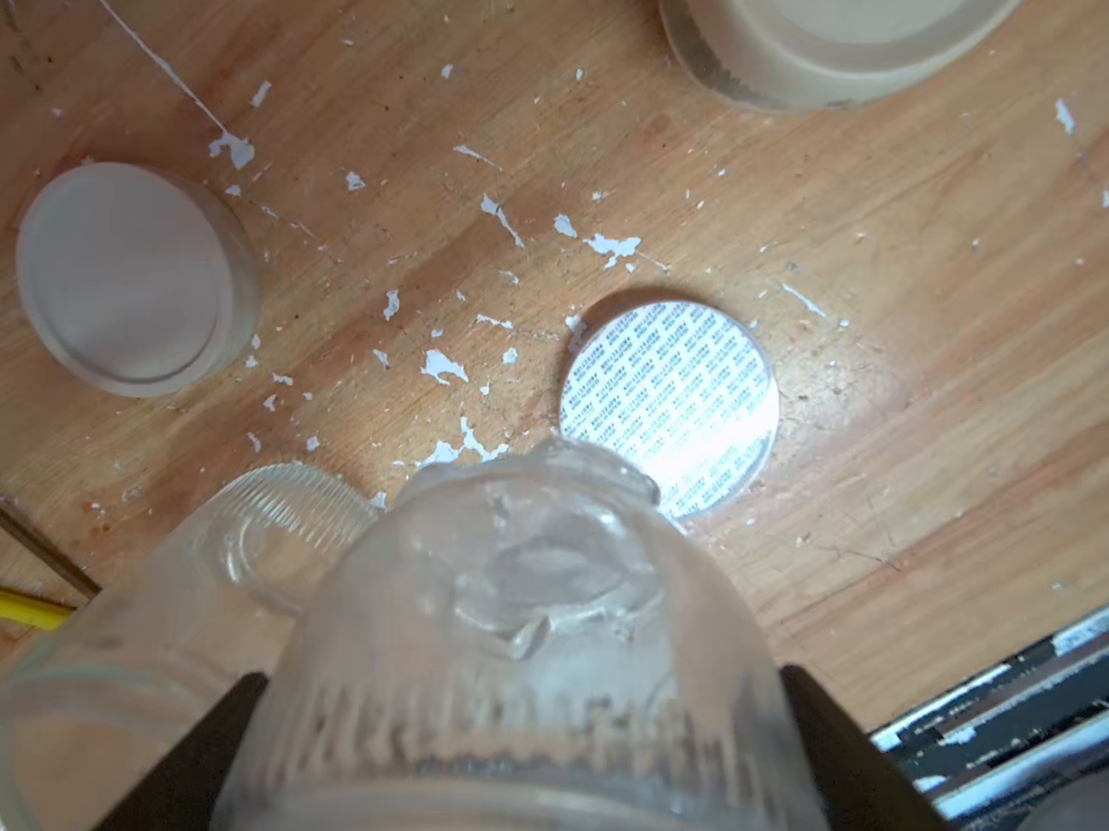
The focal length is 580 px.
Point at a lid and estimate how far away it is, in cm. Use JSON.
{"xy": [127, 271], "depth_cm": 20.8}
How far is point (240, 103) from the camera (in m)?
0.21
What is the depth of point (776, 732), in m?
0.07
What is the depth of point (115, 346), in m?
0.21
